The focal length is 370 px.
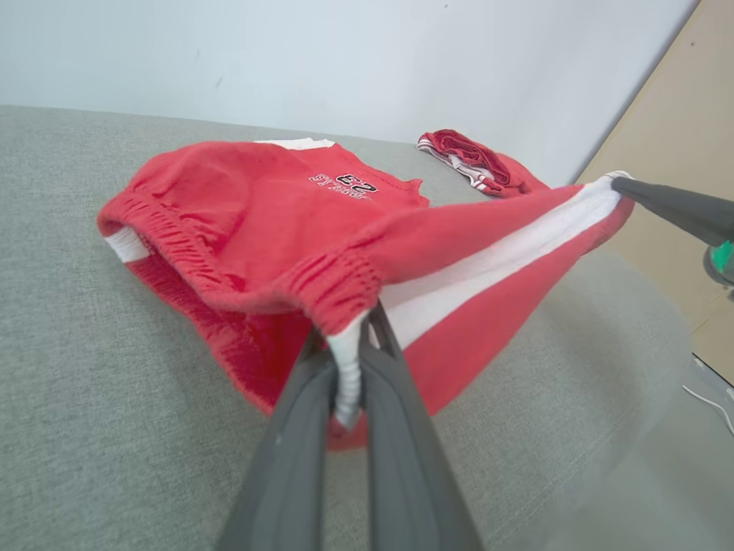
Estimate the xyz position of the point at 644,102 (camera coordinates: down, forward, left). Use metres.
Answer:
(-0.547, 1.218, -0.877)

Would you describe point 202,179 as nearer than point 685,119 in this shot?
Yes

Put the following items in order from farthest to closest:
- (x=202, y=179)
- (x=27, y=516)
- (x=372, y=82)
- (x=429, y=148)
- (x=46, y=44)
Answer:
1. (x=372, y=82)
2. (x=429, y=148)
3. (x=46, y=44)
4. (x=202, y=179)
5. (x=27, y=516)

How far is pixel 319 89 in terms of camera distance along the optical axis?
0.666m

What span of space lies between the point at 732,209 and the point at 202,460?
359 millimetres

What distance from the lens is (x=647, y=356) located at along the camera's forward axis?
0.392 metres

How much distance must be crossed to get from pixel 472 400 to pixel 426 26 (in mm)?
710

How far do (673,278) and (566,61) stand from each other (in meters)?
0.784

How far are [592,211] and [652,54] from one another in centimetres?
127.6

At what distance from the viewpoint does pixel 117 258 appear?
0.206 m

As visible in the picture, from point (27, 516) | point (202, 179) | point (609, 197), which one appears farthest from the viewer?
point (609, 197)

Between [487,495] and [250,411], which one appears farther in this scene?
[487,495]

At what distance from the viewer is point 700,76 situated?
1.101 m

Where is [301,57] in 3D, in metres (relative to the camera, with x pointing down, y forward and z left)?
(-0.357, 0.615, 0.107)

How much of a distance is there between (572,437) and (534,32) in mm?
917

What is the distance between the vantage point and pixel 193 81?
54.6 centimetres

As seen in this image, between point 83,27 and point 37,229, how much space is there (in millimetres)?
406

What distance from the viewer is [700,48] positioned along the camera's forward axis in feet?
3.587

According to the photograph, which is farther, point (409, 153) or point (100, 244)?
point (409, 153)

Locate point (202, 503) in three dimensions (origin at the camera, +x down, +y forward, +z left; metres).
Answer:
(0.094, 0.144, 0.068)

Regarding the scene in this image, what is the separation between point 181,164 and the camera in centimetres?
23.3

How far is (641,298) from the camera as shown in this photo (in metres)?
0.493

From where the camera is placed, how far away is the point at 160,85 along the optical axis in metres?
0.524
